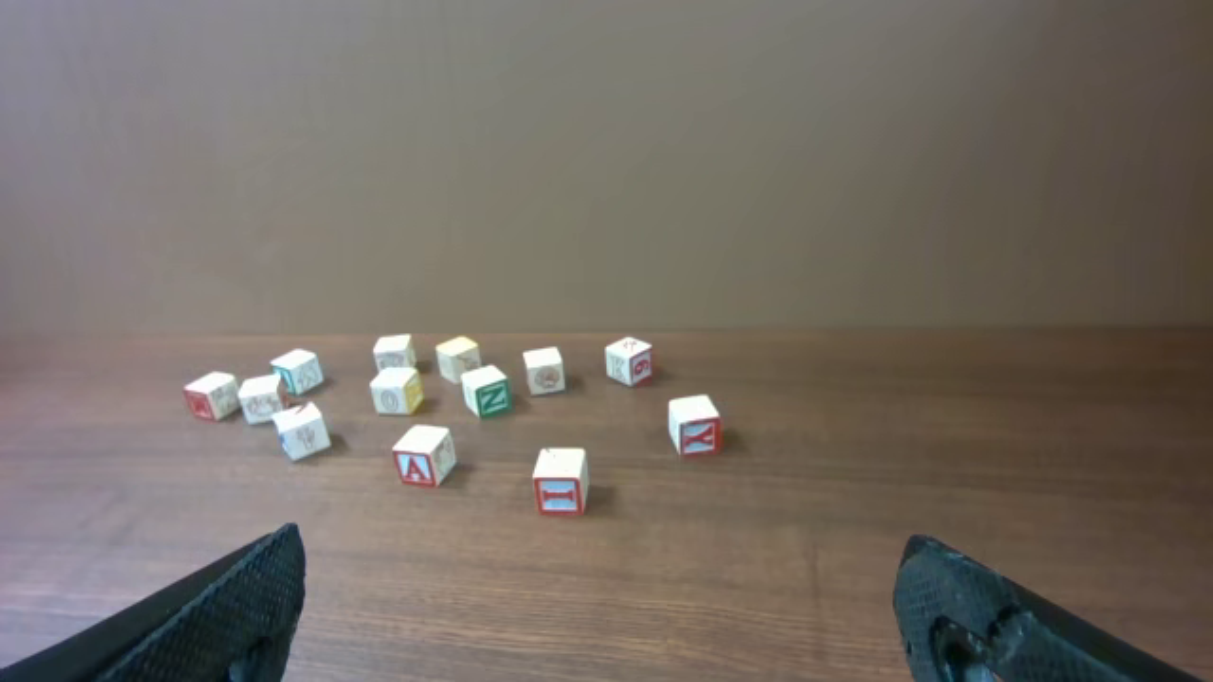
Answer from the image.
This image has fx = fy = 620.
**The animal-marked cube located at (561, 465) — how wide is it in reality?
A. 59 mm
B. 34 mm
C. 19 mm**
B

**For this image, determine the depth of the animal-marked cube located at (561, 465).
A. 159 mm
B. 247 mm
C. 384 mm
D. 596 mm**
C

